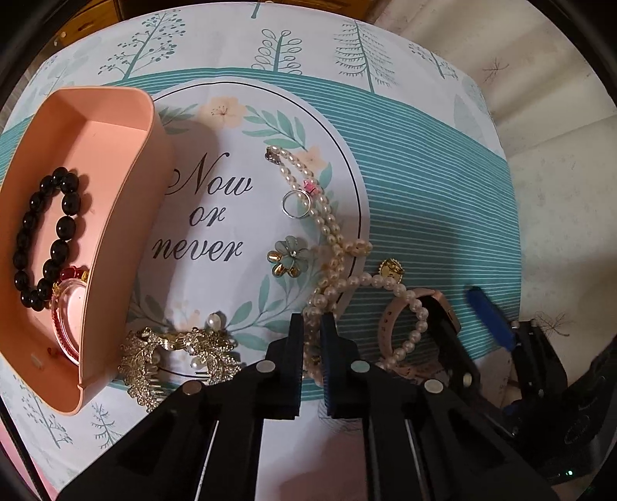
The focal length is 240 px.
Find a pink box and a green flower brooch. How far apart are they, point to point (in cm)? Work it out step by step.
Pink box: pixel (127, 247), depth ≈ 9.3 cm
Green flower brooch: pixel (289, 257), depth ≈ 13.2 cm
Gap in the image plane ≈ 7.9 cm
Depth gap = 13.2 - 9.3 = 3.9 cm
Straight-line distance = √(gap in the image plane² + depth gap²) = √(7.9² + 3.9²) = 8.8 cm
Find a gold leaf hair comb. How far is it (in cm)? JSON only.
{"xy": [142, 363], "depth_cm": 9.7}
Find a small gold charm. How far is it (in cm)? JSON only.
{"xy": [391, 268], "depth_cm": 14.4}
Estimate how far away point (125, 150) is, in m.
0.106
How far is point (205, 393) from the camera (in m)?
0.065
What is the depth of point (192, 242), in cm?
11.9
